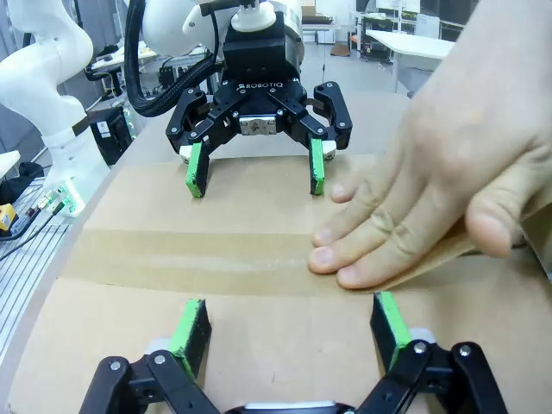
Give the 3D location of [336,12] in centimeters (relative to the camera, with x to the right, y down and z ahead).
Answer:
(107.4, -363.3, 471.2)

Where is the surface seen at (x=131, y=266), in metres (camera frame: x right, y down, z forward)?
(-0.097, 0.034, 0.189)

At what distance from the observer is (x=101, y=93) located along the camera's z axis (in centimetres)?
347.2

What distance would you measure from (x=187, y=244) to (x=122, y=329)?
2.83 inches

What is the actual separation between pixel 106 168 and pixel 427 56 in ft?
4.310

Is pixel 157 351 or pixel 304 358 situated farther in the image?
pixel 304 358

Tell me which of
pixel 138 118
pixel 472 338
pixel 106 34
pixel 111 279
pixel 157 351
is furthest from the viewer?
pixel 106 34

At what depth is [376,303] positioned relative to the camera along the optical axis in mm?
140

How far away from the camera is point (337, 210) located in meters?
0.219

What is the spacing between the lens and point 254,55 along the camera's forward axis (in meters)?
0.226

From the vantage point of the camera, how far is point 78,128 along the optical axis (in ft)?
1.722

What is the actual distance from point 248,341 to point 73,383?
0.103 metres

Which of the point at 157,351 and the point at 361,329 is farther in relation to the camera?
the point at 361,329

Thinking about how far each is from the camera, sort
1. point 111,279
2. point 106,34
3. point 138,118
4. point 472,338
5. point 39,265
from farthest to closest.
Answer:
point 106,34 → point 138,118 → point 39,265 → point 111,279 → point 472,338

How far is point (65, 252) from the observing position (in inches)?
13.38

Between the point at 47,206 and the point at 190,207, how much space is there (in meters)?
0.576

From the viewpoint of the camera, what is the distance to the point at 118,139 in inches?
71.07

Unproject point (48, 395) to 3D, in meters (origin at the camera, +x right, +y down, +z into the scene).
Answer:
(-0.126, 0.100, 0.117)

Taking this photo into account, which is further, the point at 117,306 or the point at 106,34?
the point at 106,34

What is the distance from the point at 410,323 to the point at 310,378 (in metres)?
0.060

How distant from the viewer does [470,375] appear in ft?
0.268

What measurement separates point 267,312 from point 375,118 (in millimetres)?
520

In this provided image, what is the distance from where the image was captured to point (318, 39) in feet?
16.285
